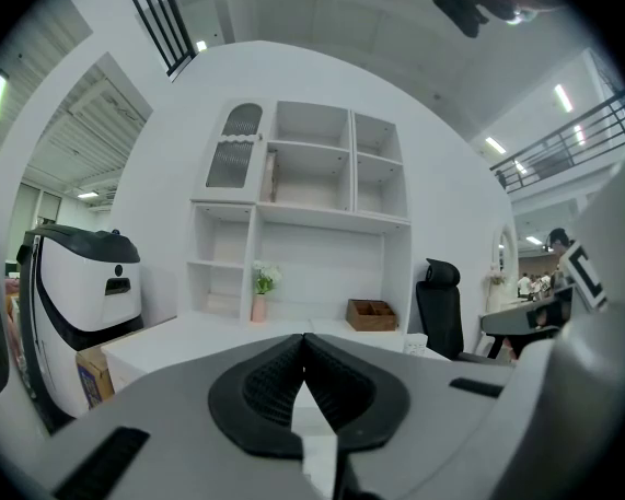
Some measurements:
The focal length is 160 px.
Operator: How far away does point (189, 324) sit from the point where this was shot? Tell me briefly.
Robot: Looking through the camera, point (189, 324) is about 0.489 meters away.
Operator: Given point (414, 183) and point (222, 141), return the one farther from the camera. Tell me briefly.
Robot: When point (414, 183) and point (222, 141) are compared by camera distance, the farther is point (414, 183).
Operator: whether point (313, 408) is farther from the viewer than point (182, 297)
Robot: no
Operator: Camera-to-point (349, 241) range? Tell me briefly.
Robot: From the viewpoint of this photo, point (349, 241) is 0.900 meters away.
